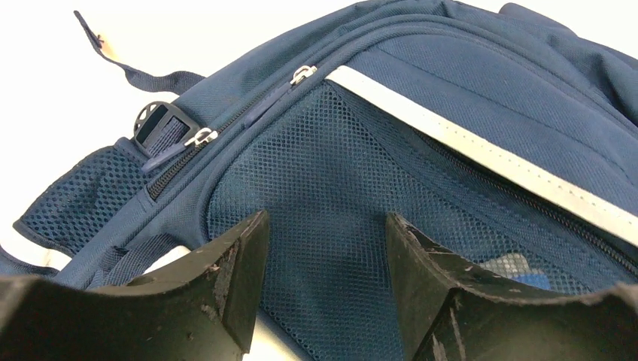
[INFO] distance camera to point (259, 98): 16.3 cm
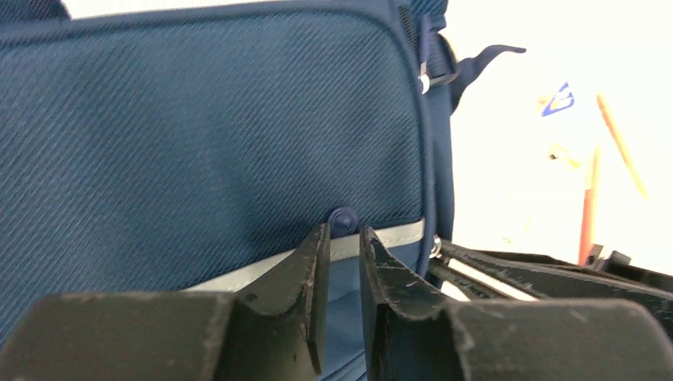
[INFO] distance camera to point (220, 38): 11.5 cm
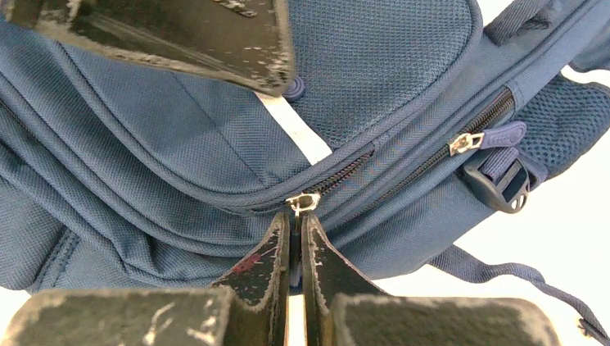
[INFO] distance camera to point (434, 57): 14.5 cm
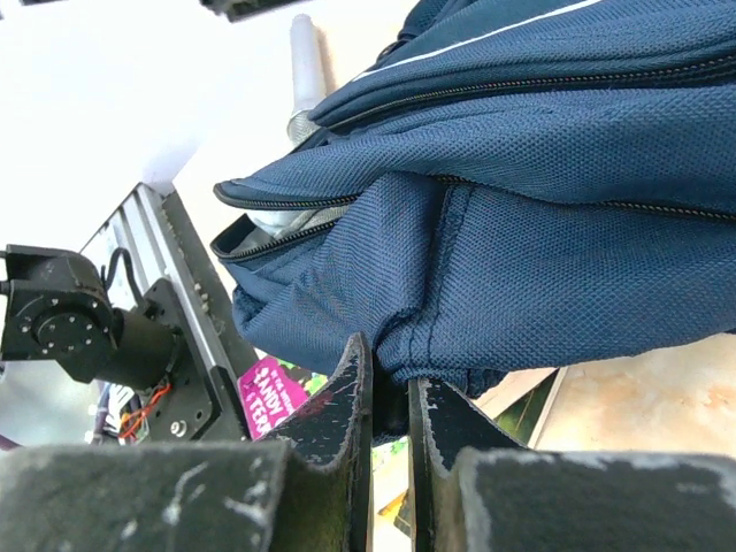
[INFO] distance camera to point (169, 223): 63.0 cm
